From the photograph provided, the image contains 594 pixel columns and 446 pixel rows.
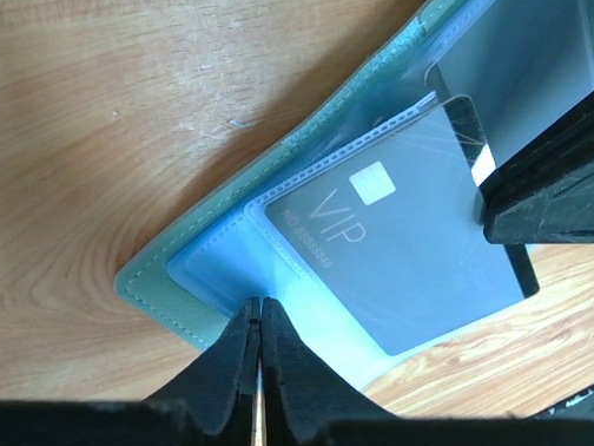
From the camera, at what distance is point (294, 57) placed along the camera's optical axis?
0.420ft

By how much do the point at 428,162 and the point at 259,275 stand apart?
0.05m

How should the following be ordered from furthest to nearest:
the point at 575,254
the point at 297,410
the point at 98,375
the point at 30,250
the point at 575,254
the point at 98,375
the point at 30,250
the point at 297,410

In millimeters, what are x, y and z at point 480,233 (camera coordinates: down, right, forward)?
(3, 50, 142)

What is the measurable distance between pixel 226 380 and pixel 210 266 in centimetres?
5.5

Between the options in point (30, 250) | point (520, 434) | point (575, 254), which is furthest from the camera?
point (575, 254)

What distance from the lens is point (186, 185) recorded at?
12.9cm

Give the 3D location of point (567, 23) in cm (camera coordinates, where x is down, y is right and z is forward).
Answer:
(-5.7, 7.7, 15.2)

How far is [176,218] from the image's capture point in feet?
0.43

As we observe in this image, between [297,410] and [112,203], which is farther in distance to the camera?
[112,203]

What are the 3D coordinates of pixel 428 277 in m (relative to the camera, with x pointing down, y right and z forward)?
(0.016, 0.038, 0.151)

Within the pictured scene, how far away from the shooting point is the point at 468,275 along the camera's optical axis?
0.15 metres

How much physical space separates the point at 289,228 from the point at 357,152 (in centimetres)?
2.7

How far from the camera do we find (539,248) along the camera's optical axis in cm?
21.5

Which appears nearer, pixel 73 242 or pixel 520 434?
pixel 520 434

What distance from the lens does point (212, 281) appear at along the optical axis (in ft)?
0.46

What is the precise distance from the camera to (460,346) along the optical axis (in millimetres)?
221

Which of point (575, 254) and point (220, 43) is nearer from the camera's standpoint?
point (220, 43)

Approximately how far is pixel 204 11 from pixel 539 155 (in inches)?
3.39

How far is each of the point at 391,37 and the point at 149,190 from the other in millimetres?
74

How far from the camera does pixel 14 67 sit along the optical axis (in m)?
0.10

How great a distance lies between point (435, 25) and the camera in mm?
137

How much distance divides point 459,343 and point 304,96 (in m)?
0.14
